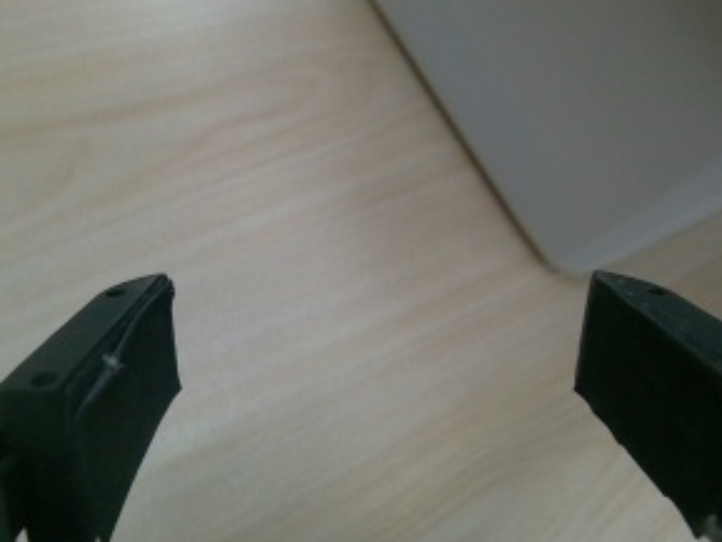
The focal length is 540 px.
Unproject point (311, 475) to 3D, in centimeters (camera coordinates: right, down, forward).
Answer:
(-1.6, 6.5, 17.2)

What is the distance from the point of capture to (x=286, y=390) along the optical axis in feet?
0.591

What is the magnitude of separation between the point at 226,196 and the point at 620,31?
138 millimetres

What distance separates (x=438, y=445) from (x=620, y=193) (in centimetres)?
10.3

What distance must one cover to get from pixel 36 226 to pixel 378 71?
0.508 feet

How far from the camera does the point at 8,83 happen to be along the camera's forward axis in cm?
19.3

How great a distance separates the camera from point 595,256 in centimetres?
20.0

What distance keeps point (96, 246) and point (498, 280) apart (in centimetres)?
15.1

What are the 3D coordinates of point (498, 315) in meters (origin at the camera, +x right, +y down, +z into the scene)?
(0.053, 0.017, 0.213)

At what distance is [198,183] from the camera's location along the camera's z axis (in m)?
0.199

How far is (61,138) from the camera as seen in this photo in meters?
0.191

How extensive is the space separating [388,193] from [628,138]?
8.7 cm

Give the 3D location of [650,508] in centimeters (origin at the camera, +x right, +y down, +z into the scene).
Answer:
(10.4, 8.6, 20.1)

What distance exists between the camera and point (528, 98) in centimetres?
19.6

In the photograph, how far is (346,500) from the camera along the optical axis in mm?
173

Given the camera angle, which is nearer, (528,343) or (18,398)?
(18,398)

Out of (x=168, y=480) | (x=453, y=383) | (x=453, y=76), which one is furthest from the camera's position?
(x=453, y=76)

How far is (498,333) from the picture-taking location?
0.211 meters

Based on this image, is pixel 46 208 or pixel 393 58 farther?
pixel 393 58

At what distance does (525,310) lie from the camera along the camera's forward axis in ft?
0.714

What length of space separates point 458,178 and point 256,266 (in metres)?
0.096

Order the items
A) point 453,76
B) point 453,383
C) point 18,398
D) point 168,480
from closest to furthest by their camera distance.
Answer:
point 18,398
point 168,480
point 453,383
point 453,76
